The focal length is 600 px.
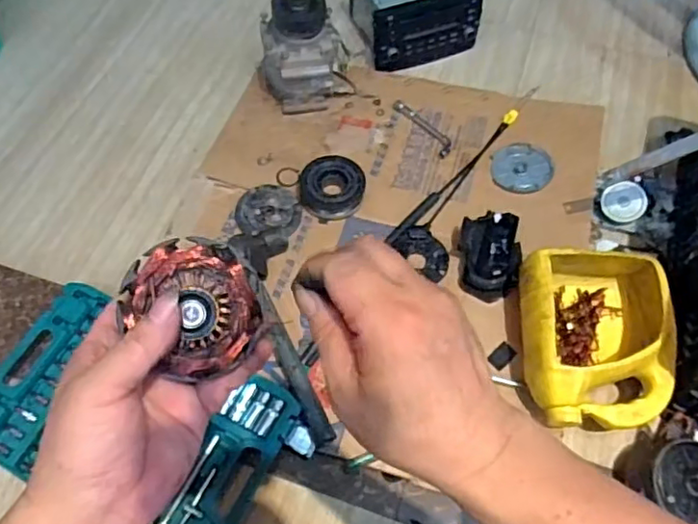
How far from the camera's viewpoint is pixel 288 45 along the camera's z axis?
1013 mm

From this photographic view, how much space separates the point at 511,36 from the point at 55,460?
1.195 metres

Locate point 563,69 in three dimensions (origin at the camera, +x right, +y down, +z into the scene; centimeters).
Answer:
(40.9, -36.7, 116.1)

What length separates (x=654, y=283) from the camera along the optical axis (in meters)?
0.809

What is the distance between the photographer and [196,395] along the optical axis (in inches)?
13.38

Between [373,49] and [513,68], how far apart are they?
27.5 cm

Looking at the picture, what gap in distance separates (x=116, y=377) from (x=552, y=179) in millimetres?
867

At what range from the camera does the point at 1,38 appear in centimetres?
124.3

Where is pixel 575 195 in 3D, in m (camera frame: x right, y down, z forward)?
(0.363, -0.108, 0.977)

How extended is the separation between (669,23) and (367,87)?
642 millimetres

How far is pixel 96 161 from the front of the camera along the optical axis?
1.057 m

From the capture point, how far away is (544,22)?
4.075ft

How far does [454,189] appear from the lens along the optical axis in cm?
99.7

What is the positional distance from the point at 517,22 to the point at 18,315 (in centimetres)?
108.0

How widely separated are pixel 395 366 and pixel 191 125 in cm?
94.2

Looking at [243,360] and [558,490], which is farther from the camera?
[243,360]

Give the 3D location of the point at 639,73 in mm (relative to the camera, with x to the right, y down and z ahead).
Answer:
(551, -357, 1158)

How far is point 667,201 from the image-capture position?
38.49 inches

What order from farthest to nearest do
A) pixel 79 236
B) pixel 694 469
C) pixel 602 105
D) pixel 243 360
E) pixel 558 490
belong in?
pixel 602 105 → pixel 79 236 → pixel 694 469 → pixel 243 360 → pixel 558 490

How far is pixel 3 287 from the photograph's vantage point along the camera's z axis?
0.925 metres

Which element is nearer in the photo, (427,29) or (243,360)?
(243,360)

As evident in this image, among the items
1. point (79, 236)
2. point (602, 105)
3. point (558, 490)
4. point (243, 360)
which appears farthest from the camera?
point (602, 105)
